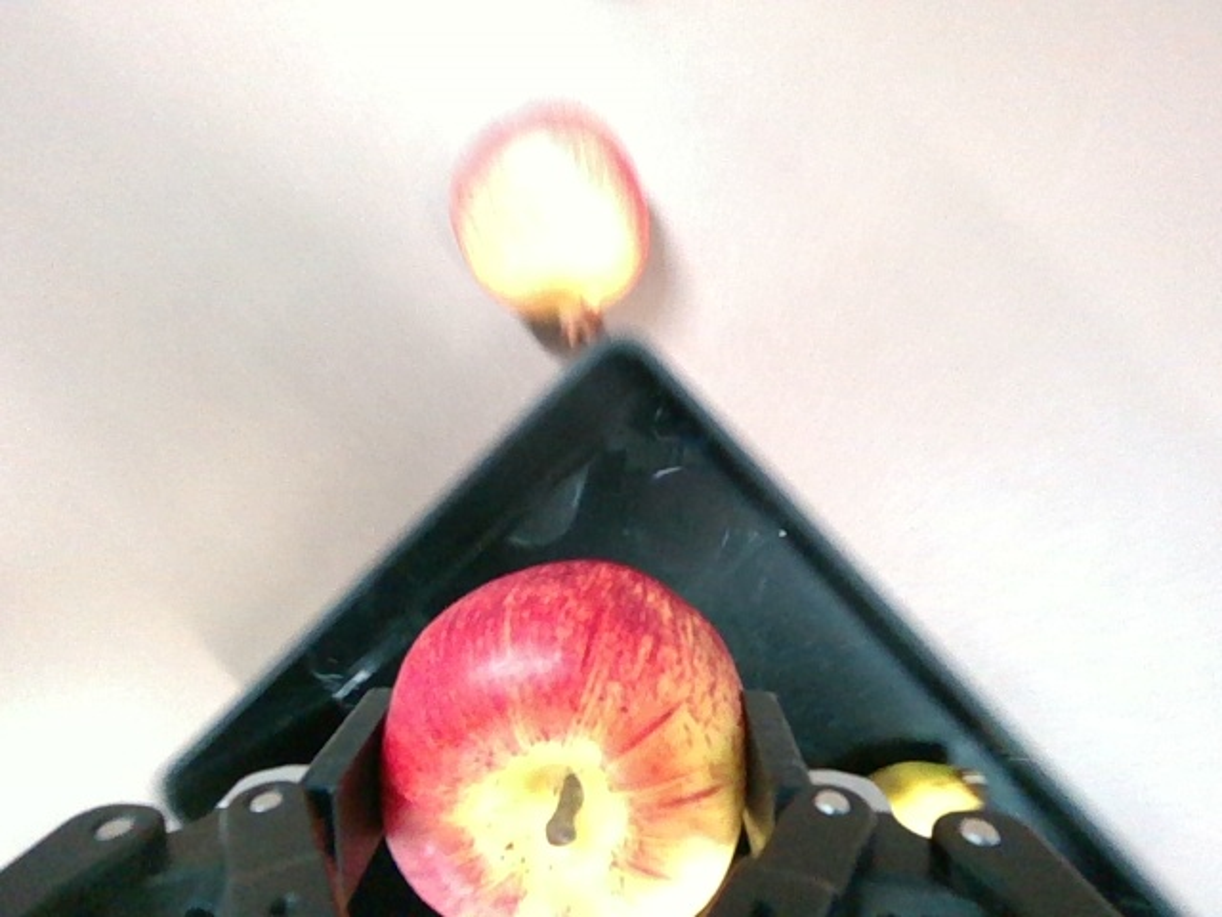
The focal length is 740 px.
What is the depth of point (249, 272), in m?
0.36
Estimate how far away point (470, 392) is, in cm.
34.3
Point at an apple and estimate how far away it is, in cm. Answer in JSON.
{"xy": [562, 746], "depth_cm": 12.6}
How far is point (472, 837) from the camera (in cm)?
12.7
